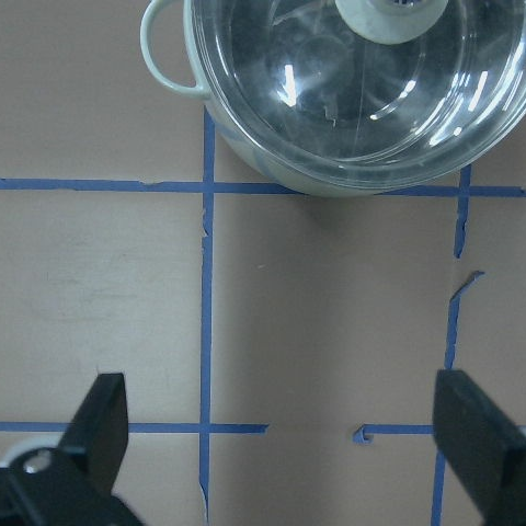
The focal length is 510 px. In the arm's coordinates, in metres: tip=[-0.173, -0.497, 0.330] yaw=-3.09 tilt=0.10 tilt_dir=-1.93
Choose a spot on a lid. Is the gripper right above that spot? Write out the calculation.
Lid: at (358, 112)
Spot straight below the gripper: (249, 262)
Gap right in the picture ≈ 0.093 m
Gap up in the picture ≈ 0.129 m
Picture right, in the arm's axes = (cos(yaw), sin(yaw)) = (cos(-3.09), sin(-3.09)) = (-0.999, -0.052)
Picture up, in the arm's axes = (-sin(yaw), cos(yaw)) = (0.052, -0.999)
Move = gap right * picture right + gap up * picture up = 0.093 * (-0.999, -0.052) + 0.129 * (0.052, -0.999) = (-0.086, -0.134) m
New position = tip + move = (-0.173, -0.497) + (-0.086, -0.134) = (-0.259, -0.631) m
Length of the move = sqrt((-0.086)^2 + (-0.134)^2) = 0.159 m
Lined up (within 0.02 m)? 0.159 >= 0.02, so no
